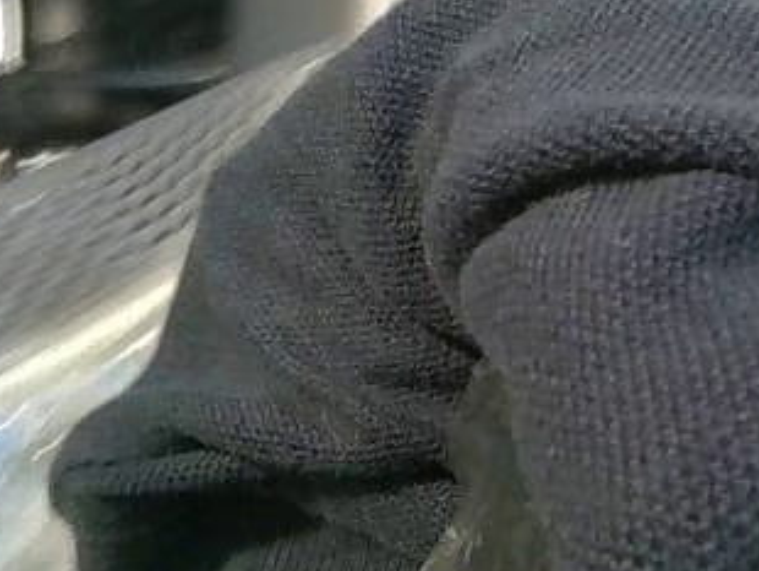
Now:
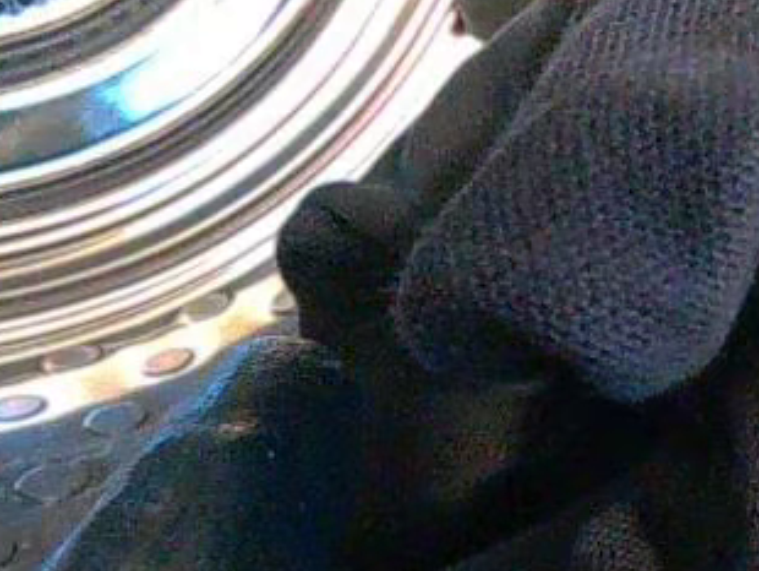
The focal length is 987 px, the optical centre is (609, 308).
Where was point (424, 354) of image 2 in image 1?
on the gripper
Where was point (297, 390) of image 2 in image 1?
on the gripper
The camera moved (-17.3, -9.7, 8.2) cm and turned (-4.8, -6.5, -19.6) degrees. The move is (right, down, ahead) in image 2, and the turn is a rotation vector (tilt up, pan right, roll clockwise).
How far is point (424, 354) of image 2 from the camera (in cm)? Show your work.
In image 1: it moves with the camera, so can't triangulate
Estimated depth ≈ 7.0 cm
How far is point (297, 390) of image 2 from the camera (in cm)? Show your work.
In image 1: it moves with the camera, so can't triangulate
Estimated depth ≈ 9.0 cm
